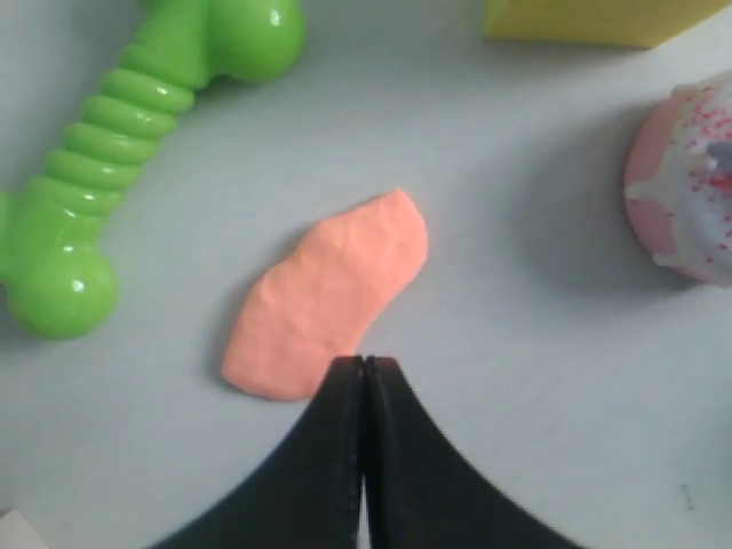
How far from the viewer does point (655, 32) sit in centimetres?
17.9

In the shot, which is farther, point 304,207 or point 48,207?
point 304,207

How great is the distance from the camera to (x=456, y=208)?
196 mm

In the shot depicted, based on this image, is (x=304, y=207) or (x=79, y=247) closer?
(x=79, y=247)

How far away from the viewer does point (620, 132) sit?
0.20m

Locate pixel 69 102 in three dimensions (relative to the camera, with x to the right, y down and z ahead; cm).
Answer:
(-10.0, -5.0, 19.3)

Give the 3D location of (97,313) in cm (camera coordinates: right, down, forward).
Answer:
(-8.3, 2.0, 17.6)

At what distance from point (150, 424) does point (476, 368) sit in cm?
11.6

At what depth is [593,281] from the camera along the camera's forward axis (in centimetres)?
19.8

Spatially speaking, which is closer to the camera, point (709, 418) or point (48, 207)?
point (48, 207)

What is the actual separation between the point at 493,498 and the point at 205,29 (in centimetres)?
14.7

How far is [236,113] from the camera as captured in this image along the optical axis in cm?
19.3

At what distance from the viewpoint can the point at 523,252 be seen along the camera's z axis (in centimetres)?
19.7

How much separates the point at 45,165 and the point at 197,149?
4.6 cm

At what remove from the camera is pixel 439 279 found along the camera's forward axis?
0.20 metres

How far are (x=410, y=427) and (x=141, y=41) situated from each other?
0.451 feet

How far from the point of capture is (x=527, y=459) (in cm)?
20.0

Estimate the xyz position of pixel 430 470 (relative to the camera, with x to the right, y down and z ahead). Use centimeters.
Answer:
(0.9, 2.9, 7.5)

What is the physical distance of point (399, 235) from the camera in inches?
7.38

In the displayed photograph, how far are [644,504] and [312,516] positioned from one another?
0.18m

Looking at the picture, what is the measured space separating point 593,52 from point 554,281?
0.08 meters
